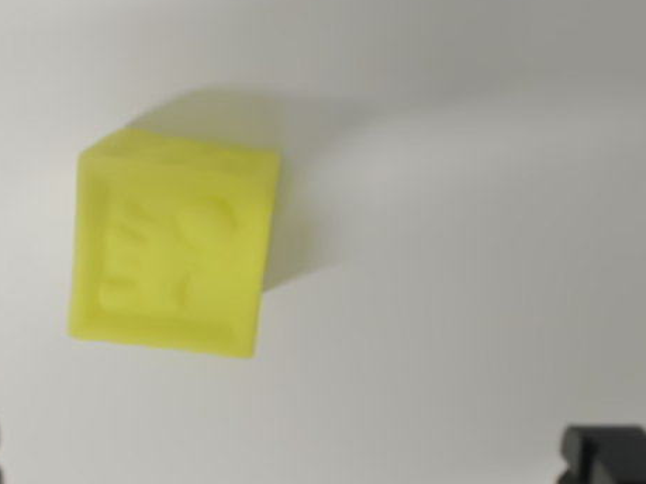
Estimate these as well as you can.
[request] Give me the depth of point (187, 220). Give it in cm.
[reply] About 20.3 cm from the camera.
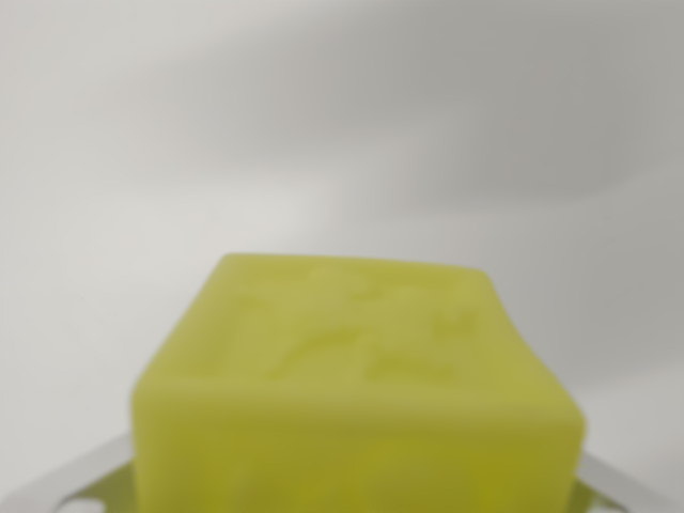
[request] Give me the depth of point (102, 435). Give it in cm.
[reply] About 27.7 cm from the camera.
